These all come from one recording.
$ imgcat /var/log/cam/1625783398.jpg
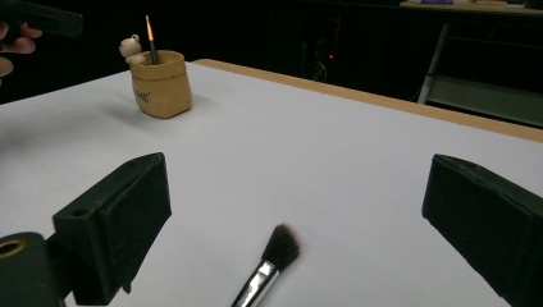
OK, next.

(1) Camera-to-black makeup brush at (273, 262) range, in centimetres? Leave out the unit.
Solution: 18.7
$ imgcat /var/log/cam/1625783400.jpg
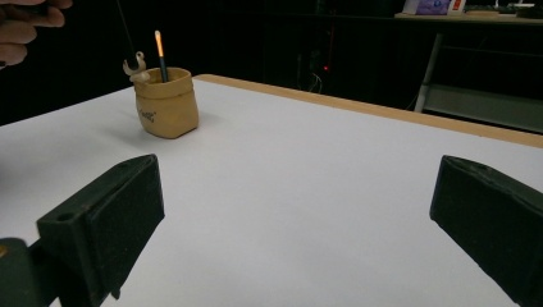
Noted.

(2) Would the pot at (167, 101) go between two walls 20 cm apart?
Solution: yes
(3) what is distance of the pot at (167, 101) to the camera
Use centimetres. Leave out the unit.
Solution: 34.7
